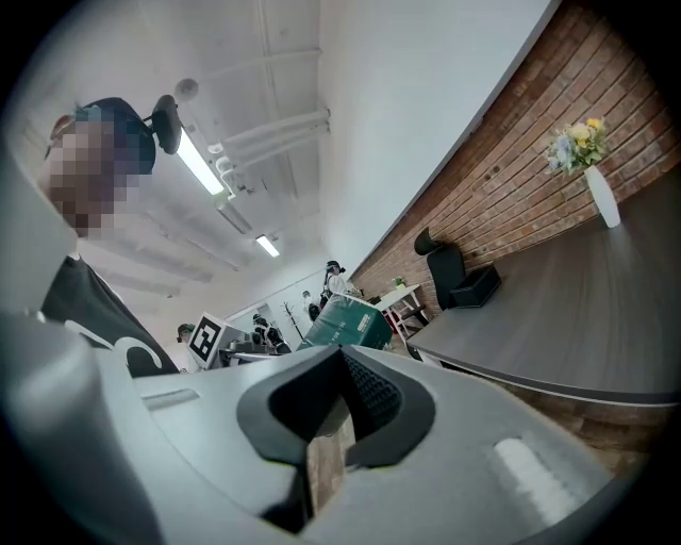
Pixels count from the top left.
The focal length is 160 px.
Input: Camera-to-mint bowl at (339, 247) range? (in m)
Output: No mint bowl visible.
Input: What's the camera depth reading for the spot at pixel (256, 178)? (in m)
Output: Roughly 1.85 meters.
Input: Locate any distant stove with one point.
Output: Distant stove not visible.
Input: What depth does the camera see the spot at pixel (418, 287) at? (in m)
Output: Roughly 1.77 meters.
Input: Find any container and give the pixel.
Output: (476, 286)
